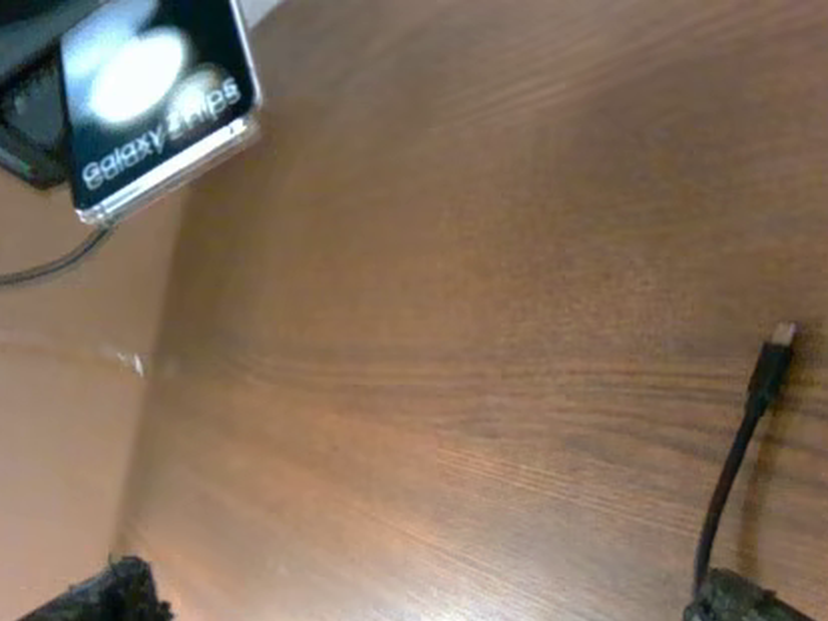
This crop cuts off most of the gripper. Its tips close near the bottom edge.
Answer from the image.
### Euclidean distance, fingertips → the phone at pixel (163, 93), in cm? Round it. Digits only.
18

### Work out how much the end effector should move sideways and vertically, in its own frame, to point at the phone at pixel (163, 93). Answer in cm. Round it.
left 8, then up 6

